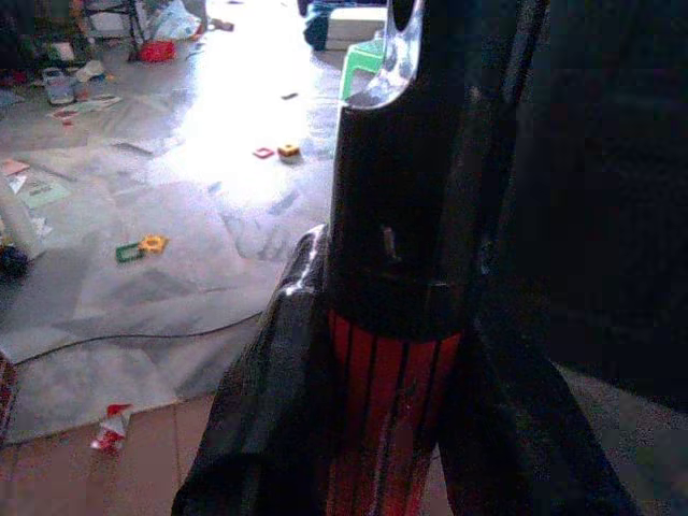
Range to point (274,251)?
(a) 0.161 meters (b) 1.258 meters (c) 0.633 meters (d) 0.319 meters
b

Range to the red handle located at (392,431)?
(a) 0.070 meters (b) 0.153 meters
a

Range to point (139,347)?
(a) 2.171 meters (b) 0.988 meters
b

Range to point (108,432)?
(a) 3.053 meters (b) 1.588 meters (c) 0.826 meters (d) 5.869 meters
c

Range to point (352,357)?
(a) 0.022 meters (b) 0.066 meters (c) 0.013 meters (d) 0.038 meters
b

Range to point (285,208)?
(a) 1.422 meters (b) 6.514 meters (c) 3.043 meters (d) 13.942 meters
a

